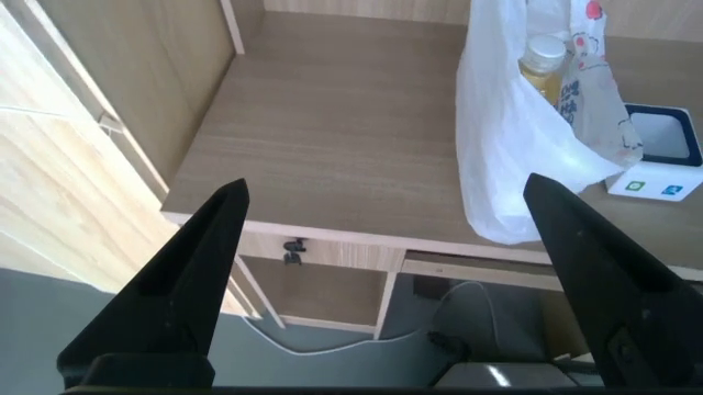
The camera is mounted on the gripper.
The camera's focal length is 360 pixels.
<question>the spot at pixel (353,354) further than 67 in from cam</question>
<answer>Nope.</answer>
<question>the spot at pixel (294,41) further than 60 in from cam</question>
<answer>Nope.</answer>
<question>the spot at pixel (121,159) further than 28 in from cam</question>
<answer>Nope.</answer>
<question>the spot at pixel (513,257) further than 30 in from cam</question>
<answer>Nope.</answer>
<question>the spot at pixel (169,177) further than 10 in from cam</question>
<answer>Yep.</answer>
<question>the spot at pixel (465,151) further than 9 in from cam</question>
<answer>Yep.</answer>
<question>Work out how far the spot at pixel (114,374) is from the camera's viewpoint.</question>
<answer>2.5 in.</answer>
